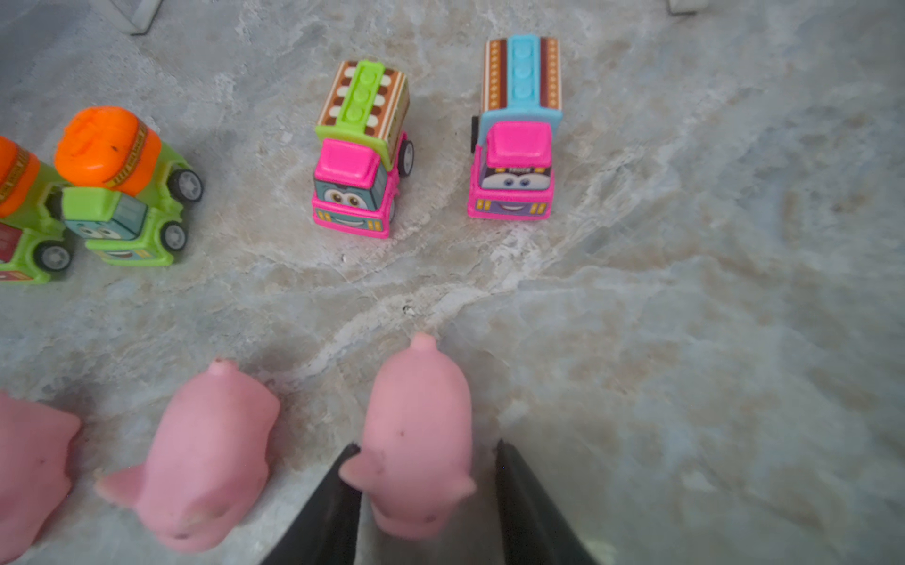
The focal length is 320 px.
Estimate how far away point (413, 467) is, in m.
0.080
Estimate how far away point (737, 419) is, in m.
0.095
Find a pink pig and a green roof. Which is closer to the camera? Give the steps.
Pink pig: pixel (196, 485), depth ≈ 8.4 cm
Green roof: pixel (89, 203), depth ≈ 10.9 cm
Compare the depths: 8.4 < 10.9
Closer: pink pig
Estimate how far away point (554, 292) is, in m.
0.112
